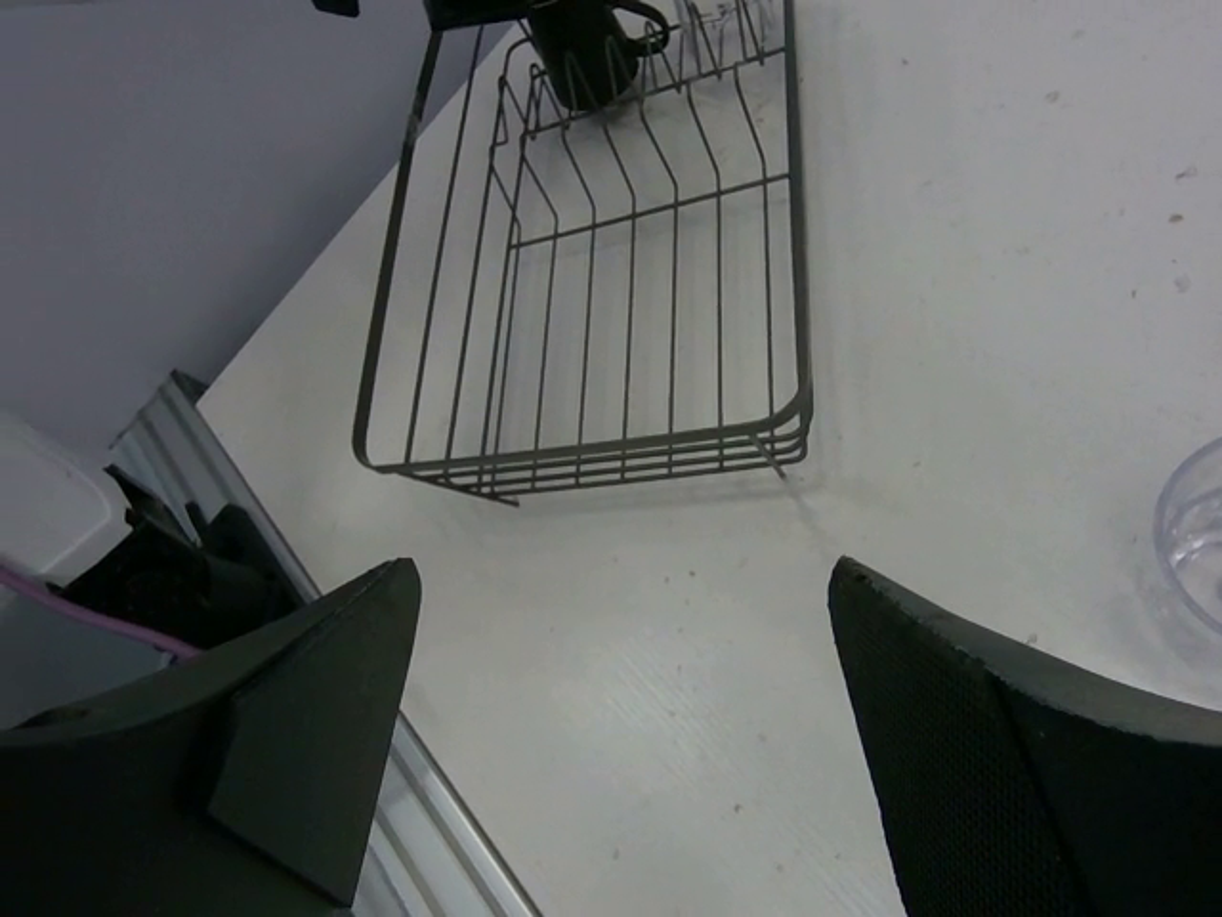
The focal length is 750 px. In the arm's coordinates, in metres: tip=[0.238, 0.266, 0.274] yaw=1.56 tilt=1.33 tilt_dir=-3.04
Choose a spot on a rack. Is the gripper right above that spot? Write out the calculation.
Rack: at (592, 287)
Where the gripper would land: (846, 707)
Gap right in the picture ~ -0.140 m
Gap up in the picture ~ 0.289 m
Picture right, in the arm's axes = (cos(yaw), sin(yaw)) = (cos(1.56), sin(1.56)) = (0.011, 1.000)
Picture up, in the arm's axes = (-sin(yaw), cos(yaw)) = (-1.000, 0.011)
Move = gap right * picture right + gap up * picture up = -0.140 * (0.011, 1.000) + 0.289 * (-1.000, 0.011) = (-0.291, -0.137) m
Goal = tip + move = (0.238, 0.266) + (-0.291, -0.137) = (-0.053, 0.129) m
Length of the move = sqrt((-0.291)**2 + (-0.137)**2) = 0.322 m
Lined up (within 0.02 m)? 0.322 >= 0.02, so no
